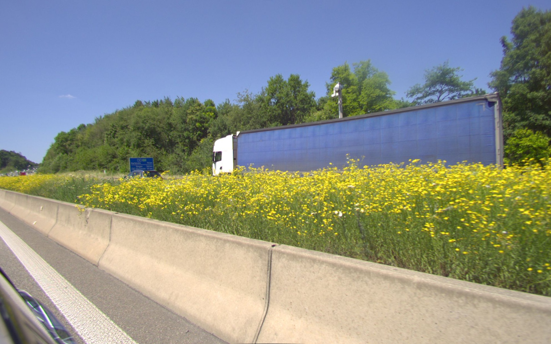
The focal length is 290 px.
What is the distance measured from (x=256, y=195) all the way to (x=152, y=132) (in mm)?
73226

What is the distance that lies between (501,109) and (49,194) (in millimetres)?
15304

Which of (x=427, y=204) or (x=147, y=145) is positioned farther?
(x=147, y=145)

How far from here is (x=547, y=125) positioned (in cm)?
910

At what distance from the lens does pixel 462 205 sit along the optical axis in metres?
2.14

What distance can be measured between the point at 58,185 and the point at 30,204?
1.30m

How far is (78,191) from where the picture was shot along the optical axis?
790 cm

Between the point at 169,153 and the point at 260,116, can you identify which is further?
the point at 169,153

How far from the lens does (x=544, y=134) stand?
9186mm

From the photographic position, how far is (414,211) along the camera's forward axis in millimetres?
2436

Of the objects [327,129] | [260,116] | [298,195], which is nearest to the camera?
[298,195]

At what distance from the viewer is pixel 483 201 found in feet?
6.33

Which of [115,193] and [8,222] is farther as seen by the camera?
[8,222]

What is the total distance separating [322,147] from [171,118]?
6507cm

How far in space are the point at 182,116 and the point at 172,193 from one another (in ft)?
205

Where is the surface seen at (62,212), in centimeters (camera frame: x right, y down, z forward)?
(-483, 94, 663)

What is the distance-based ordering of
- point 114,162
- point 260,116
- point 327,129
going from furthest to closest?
1. point 114,162
2. point 260,116
3. point 327,129

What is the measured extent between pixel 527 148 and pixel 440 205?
10.3 metres

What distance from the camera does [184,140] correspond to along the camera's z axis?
2474 inches

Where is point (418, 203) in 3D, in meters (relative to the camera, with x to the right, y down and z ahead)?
(1.18, 0.25, 2.29)

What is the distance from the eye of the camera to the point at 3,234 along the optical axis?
7477mm

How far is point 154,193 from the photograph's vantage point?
17.3 ft

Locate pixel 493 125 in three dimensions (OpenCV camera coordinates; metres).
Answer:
(7.79, -1.55, 10.06)
